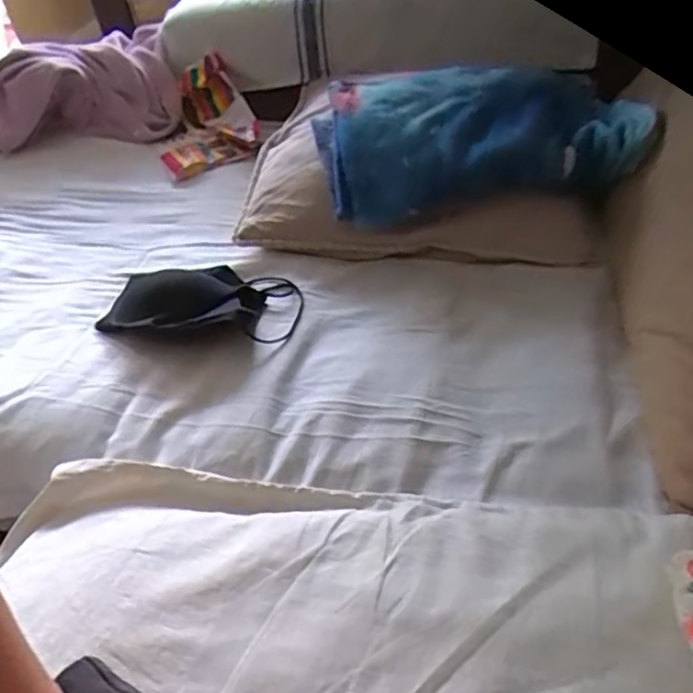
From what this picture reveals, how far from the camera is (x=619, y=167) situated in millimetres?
813

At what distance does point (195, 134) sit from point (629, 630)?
0.93m

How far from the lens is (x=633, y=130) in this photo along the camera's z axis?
83.4 centimetres

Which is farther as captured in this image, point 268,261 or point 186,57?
point 186,57

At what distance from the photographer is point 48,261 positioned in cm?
90.5

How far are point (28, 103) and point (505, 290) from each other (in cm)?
81.7

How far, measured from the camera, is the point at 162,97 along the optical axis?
1.08 metres

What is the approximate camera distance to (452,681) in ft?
1.38

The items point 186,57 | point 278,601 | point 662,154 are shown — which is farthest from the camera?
point 186,57

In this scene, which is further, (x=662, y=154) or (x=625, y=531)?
(x=662, y=154)

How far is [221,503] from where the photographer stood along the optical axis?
0.59 meters

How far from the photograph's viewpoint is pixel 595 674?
41.3 cm

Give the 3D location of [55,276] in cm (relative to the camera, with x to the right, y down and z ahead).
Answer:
(-39.3, -9.5, 87.5)

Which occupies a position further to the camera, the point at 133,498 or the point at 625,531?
the point at 133,498

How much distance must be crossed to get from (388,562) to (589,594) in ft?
0.48

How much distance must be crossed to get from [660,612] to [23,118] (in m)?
1.09

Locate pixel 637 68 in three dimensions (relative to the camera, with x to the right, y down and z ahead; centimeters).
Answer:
(46.5, -44.5, 103.5)

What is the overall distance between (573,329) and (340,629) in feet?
1.35

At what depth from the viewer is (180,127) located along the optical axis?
42.67 inches

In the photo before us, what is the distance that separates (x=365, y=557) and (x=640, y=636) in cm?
19.8

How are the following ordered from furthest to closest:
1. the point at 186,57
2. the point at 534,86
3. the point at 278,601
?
the point at 186,57, the point at 534,86, the point at 278,601

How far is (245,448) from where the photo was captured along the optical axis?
0.61m

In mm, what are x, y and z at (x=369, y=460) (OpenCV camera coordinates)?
(21, 105, 594)
